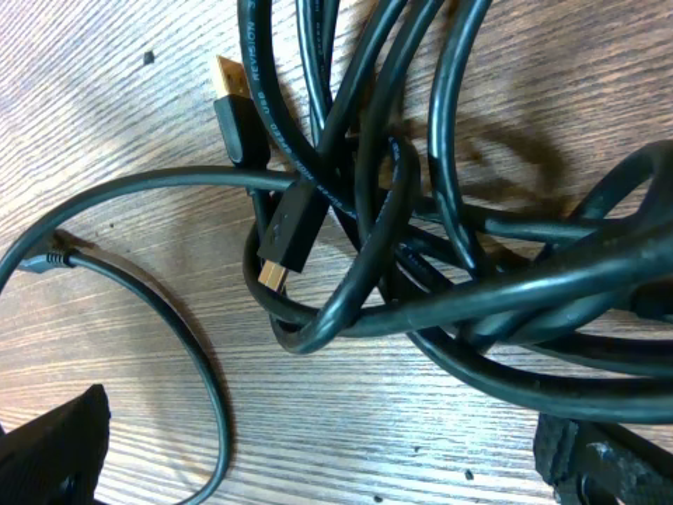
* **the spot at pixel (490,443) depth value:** 14 centimeters
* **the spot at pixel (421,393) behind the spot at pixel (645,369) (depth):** 6 centimeters
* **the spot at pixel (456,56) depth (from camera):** 9 centimeters
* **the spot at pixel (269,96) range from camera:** 10 centimeters
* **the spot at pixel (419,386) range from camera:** 14 centimeters
